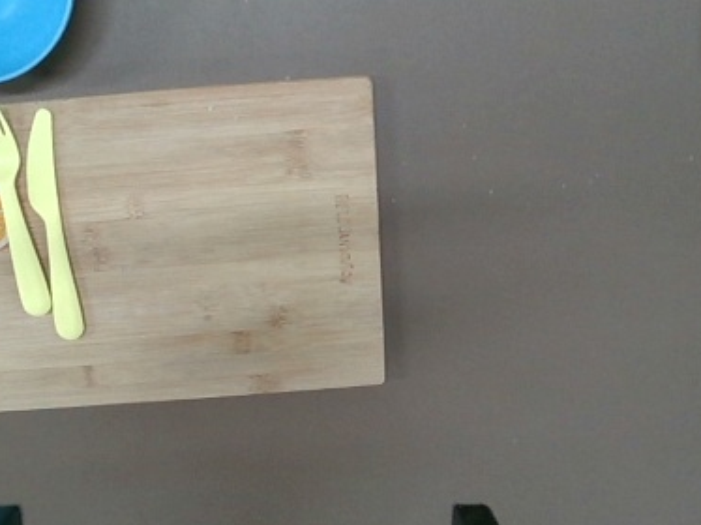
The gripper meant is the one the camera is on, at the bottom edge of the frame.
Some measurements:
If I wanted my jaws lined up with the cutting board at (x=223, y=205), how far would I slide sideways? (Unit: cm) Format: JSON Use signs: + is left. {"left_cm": 3.6}
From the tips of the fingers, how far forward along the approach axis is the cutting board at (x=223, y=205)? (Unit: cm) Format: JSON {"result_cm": 38.0}
